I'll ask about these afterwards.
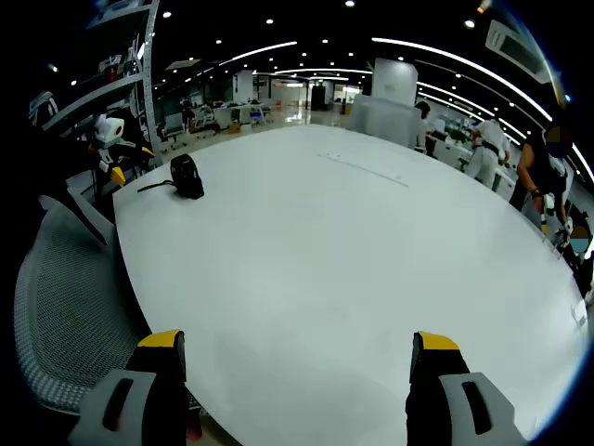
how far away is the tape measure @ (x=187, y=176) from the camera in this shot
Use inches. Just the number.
13.8

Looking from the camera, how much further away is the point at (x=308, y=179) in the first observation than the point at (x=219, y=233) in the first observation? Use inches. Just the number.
5.2

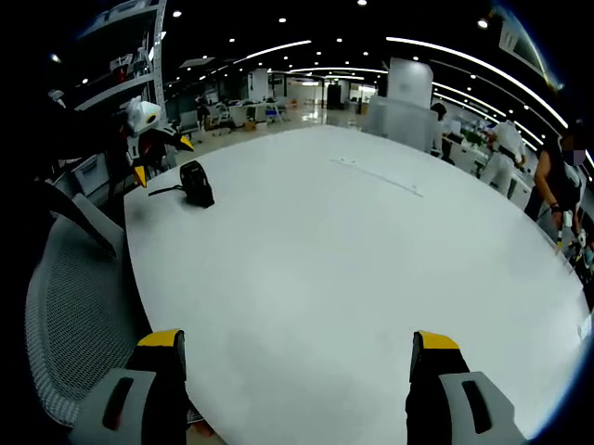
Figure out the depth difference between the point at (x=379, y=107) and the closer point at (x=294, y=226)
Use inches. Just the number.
25.8

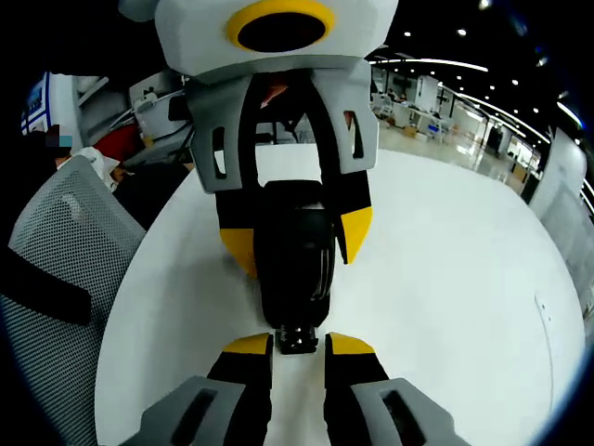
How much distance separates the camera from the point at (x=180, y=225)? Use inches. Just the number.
8.9

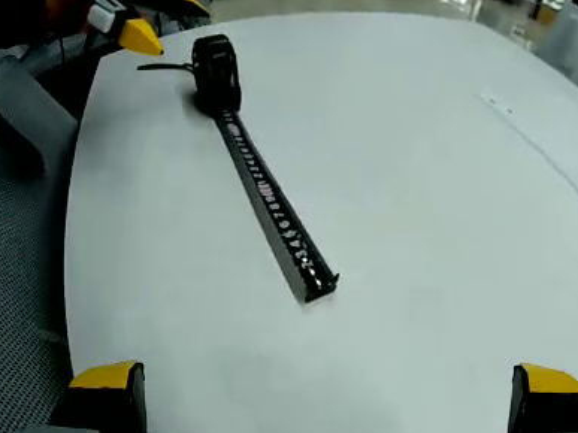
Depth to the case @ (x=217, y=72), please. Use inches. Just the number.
12.9

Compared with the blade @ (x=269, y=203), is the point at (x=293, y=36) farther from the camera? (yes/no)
yes

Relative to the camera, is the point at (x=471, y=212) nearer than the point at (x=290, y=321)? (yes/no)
no

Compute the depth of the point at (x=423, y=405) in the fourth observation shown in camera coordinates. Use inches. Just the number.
6.6

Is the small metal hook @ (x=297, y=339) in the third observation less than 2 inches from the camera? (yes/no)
no

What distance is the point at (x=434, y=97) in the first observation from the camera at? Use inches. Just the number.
135.0

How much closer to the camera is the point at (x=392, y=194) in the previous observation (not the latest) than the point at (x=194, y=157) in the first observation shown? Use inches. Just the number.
12.0

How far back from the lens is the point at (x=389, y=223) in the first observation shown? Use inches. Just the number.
12.0

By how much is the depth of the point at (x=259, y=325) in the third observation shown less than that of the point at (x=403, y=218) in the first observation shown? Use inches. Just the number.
6.9

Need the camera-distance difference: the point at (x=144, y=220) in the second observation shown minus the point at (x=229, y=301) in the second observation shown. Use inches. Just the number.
4.7

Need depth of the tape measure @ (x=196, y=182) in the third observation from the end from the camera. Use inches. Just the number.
14.1

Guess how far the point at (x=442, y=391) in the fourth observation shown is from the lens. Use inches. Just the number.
6.7

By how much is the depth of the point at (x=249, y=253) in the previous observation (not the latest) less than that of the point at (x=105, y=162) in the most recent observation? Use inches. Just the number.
6.8

